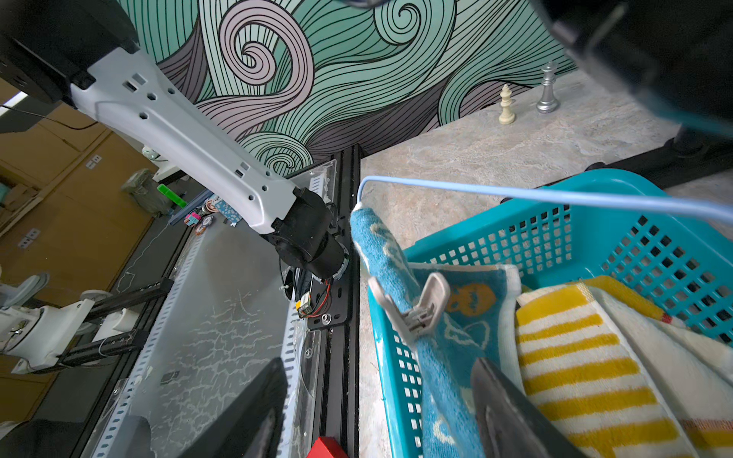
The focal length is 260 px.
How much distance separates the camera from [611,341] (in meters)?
0.180

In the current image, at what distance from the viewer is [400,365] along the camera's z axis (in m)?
0.239

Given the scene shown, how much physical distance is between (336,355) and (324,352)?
2.2cm

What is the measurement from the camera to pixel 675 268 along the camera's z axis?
0.201m

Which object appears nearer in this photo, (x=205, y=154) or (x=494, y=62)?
(x=205, y=154)

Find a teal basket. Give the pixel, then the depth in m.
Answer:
(595, 179), 0.239 m

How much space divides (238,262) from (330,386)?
360 mm

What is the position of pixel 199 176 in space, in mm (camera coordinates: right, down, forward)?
(-184, -50, 272)

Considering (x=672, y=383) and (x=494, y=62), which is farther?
(x=494, y=62)

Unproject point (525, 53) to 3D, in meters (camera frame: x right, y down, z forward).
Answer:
(0.299, -0.317, 0.505)

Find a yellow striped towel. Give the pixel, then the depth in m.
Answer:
(575, 356), 0.184 m

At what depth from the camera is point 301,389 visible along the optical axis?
1.157 feet

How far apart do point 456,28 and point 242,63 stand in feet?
1.314

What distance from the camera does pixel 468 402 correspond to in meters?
0.125

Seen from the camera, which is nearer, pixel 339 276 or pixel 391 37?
pixel 339 276

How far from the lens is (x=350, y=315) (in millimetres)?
383

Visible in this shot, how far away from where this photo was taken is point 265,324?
1.445ft

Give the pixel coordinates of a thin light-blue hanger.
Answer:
(515, 193)

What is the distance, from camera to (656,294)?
22.4 centimetres

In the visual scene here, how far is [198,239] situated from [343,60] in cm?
57.4

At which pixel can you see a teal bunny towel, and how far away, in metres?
(391, 246), 0.178 metres
